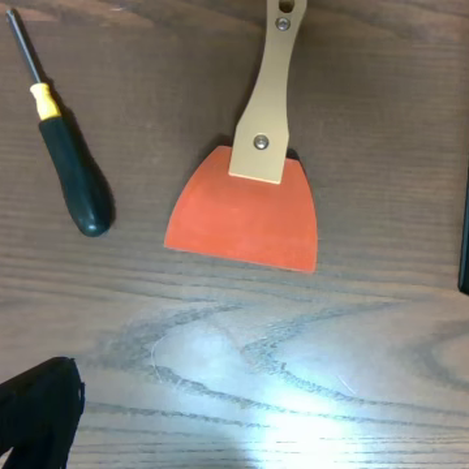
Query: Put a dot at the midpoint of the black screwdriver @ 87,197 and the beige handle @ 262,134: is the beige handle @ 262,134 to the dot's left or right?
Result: right
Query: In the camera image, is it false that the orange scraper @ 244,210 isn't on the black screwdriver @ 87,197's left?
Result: no
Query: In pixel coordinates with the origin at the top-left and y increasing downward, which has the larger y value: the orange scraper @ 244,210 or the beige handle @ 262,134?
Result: the orange scraper
